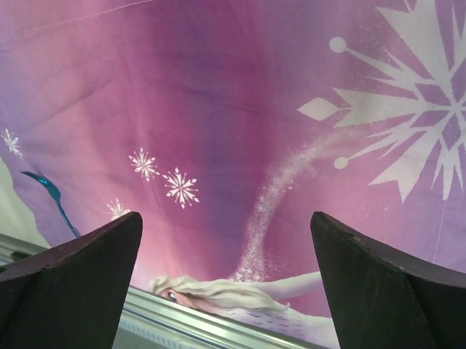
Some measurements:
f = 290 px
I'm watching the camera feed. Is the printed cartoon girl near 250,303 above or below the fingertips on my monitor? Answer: The printed cartoon girl near 250,303 appears below the fingertips in the frame.
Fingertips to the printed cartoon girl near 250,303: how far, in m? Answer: My estimate: 0.228 m.
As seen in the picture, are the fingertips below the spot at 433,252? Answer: No.
